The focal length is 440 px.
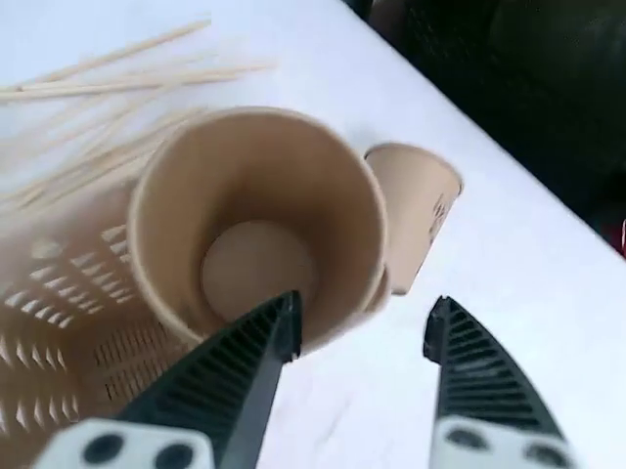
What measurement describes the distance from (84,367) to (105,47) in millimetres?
252

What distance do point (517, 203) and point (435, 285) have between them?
120mm

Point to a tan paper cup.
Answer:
(255,225)

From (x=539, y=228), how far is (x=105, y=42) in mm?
404

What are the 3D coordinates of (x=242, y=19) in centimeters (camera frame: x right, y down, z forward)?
(-7.3, -19.5, 39.9)

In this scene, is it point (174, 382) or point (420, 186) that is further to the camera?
point (420, 186)

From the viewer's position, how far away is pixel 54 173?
1.027 feet

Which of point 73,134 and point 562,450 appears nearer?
point 562,450

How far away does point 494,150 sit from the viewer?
417 mm

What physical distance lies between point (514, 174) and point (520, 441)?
1.244 feet

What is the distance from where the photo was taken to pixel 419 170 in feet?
0.972

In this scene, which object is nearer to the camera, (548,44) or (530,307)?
(530,307)

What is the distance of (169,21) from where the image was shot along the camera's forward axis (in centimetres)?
38.0

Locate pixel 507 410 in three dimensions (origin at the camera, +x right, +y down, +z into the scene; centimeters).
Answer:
(3.5, 3.4, 8.4)

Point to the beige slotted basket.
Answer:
[59, 333]

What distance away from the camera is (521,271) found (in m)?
0.381

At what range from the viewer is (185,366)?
0.097 metres

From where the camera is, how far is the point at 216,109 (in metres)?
0.363

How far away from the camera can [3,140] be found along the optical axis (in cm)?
31.4
